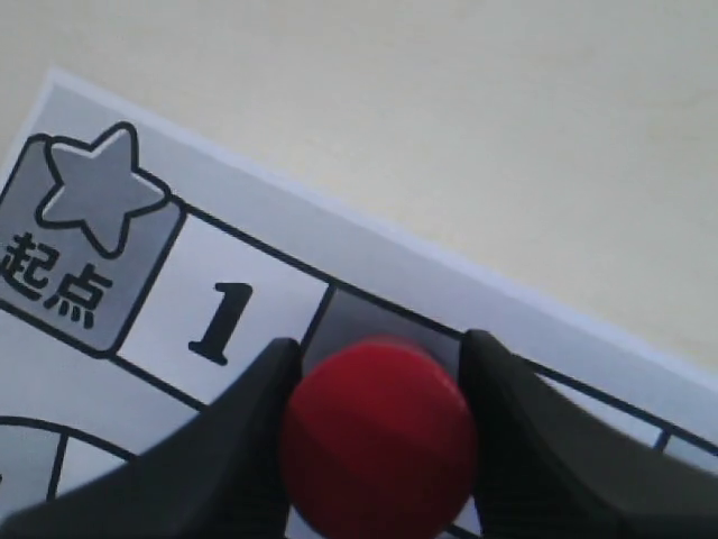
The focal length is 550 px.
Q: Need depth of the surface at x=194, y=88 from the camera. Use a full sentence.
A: The distance from the camera to the surface at x=194, y=88 comes out to 161 millimetres.
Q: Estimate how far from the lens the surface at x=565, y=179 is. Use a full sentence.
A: As far as I can tell, the surface at x=565, y=179 is 149 millimetres from the camera.
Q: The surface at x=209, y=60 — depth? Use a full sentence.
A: From the lens, the surface at x=209, y=60 is about 161 millimetres away.
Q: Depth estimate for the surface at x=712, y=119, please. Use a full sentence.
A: The picture puts the surface at x=712, y=119 at a depth of 147 millimetres.
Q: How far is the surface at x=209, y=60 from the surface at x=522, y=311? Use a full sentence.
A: The distance of the surface at x=209, y=60 from the surface at x=522, y=311 is about 113 millimetres.
